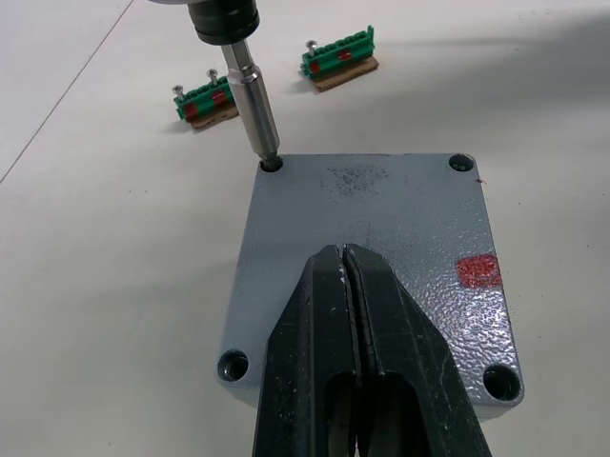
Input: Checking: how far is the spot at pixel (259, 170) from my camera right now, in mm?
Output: 122 mm
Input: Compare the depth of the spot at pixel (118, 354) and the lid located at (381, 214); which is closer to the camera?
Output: the lid located at (381, 214)
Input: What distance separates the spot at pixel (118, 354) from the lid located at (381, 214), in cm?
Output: 12.1 cm
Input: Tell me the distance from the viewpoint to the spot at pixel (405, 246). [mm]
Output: 105 mm
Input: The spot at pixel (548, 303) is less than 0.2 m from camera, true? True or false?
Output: true
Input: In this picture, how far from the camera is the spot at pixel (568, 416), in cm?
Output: 11.7 cm
